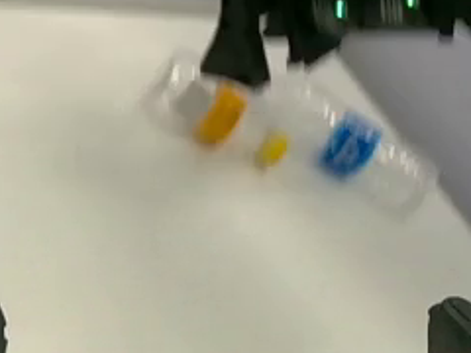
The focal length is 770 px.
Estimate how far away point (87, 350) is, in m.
0.542
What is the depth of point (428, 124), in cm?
99.7
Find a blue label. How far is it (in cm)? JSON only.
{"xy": [350, 148], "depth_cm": 81.0}
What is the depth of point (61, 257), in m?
0.584
